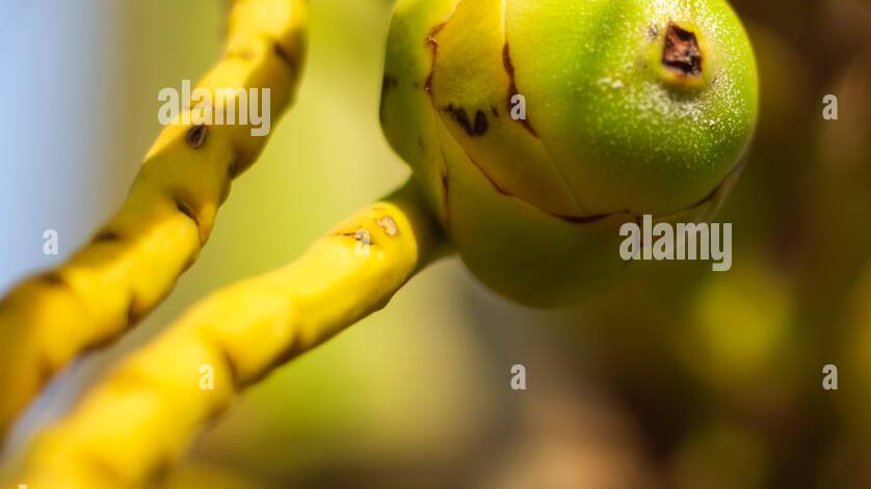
The 3D distance between the young coconut located at (563, 106) and the spot at pixel (563, 4) comes to 14 mm.
The young coconut located at (563, 106) is at a depth of 290 mm.
Seen from the camera, the spot at pixel (661, 98) lies at a depth of 295 mm.
The direct distance between the spot at pixel (534, 103) and the spot at pixel (305, 321) works out to 45 mm.
